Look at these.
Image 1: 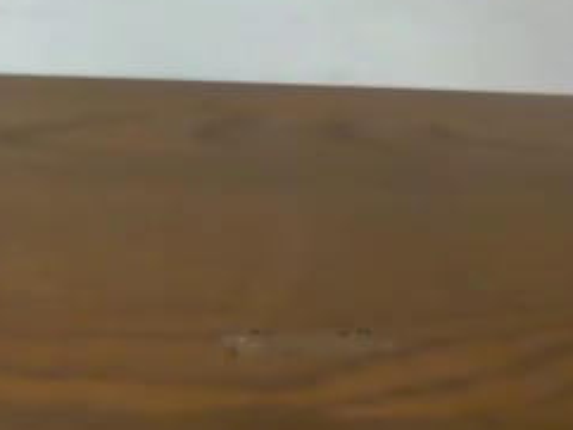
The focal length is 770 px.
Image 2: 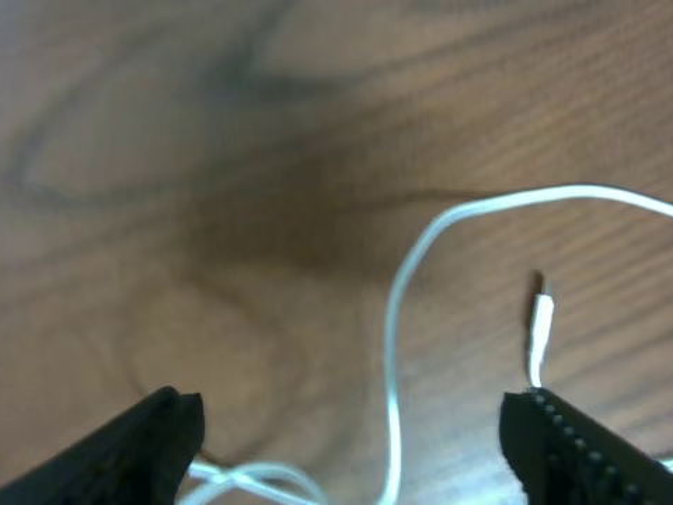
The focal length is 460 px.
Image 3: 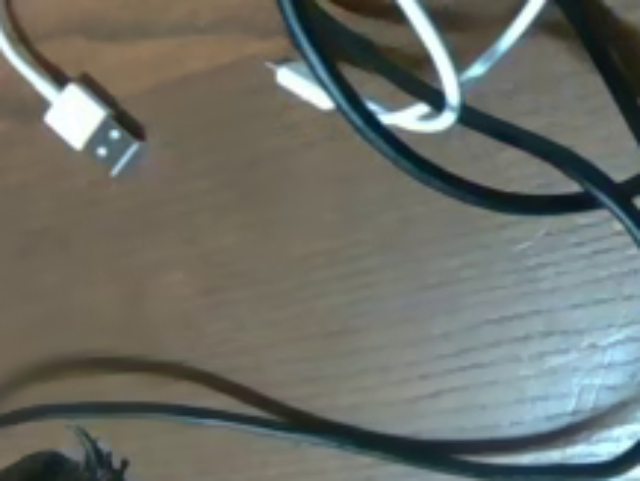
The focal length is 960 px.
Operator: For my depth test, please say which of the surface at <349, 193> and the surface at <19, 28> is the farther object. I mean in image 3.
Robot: surface at <19, 28>
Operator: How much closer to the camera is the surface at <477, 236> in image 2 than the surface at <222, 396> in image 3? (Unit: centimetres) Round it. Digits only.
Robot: 10
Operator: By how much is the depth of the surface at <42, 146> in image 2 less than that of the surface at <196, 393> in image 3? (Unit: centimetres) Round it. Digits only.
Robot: 8
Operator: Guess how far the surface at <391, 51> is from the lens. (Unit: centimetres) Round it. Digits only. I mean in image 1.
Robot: 59
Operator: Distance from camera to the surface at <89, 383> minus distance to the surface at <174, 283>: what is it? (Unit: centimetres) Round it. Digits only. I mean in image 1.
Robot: -6
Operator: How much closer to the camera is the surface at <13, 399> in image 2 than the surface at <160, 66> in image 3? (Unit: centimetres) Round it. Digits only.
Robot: 7
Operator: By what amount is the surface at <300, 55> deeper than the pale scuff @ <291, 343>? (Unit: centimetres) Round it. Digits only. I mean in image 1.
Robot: 24
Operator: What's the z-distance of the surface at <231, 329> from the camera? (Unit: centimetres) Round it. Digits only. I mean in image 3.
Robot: 28
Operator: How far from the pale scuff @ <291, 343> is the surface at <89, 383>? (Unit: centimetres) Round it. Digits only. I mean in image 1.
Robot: 9
